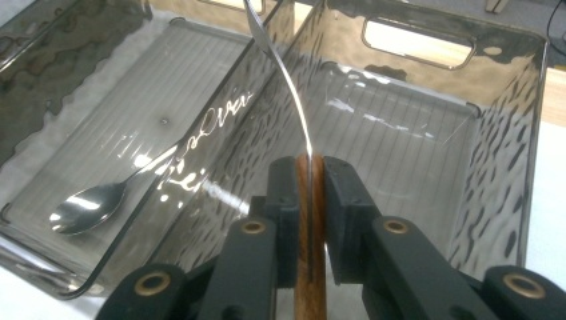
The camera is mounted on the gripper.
Q1. The steel spoon at (87, 211) and the matching bin at (199, 80): which of them is farther from the lens?
A1. matching bin

Q2. What depth does the camera see the spot at (539, 96) at (millimetres)?
A2. 167

Q3. How much distance separates the camera from the spot at (346, 144) (millimetres)?
A3. 244

Q4. The spot at (86, 88) vs the spot at (425, 180): is the first one nearer the camera? Answer yes or no.
A4. No

Q5. Which is closer: the spot at (71, 56), the spot at (218, 110)?
A5. spot at (218, 110)

Q6. How far does the steel spoon at (87, 211) sit from the matching bin at (199, 80) (millimetres)?
A6. 150

Q7. Estimate the distance between the camera and the spot at (393, 179). Measure in millimetres.
A7. 228

